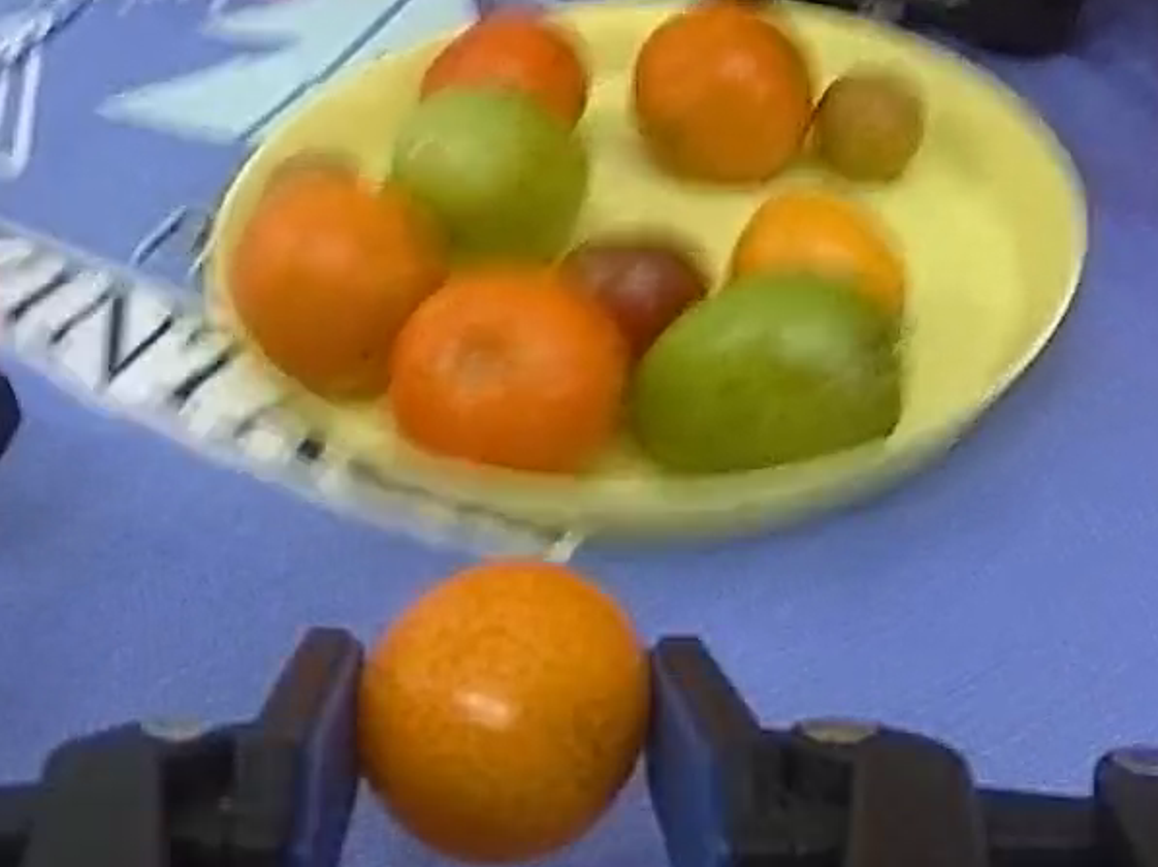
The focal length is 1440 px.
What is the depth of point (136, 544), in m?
0.251
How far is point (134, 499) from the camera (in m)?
0.262
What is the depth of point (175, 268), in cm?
32.1
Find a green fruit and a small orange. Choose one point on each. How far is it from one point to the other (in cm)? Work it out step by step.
Green fruit: at (788, 363), depth ≈ 23.4 cm
Small orange: at (724, 92), depth ≈ 31.9 cm
Gap in the image plane ≈ 5.8 cm
Depth gap = 31.9 − 23.4 = 8.5 cm
Total distance = √(gap in the image plane² + depth gap²) = √(5.8² + 8.5²) = 10.3 cm
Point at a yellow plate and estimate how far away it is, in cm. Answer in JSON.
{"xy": [982, 216], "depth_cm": 31.0}
